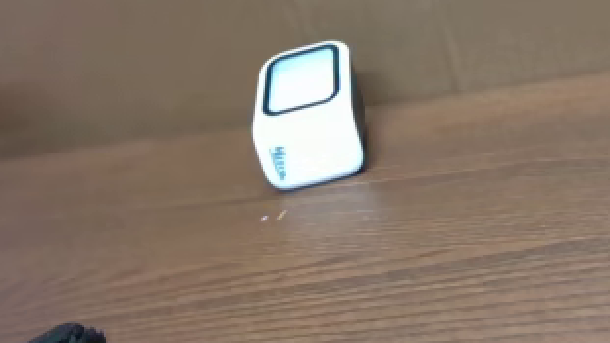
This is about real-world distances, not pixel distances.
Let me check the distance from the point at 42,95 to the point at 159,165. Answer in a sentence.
The actual distance between the point at 42,95 and the point at 159,165 is close to 25.2 cm.
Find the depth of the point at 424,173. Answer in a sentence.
The point at 424,173 appears at a camera distance of 51.9 cm.
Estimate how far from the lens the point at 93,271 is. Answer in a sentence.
From the lens, the point at 93,271 is about 56.9 cm away.
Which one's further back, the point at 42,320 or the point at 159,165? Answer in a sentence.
Of the point at 42,320 and the point at 159,165, the camera is farther from the point at 159,165.
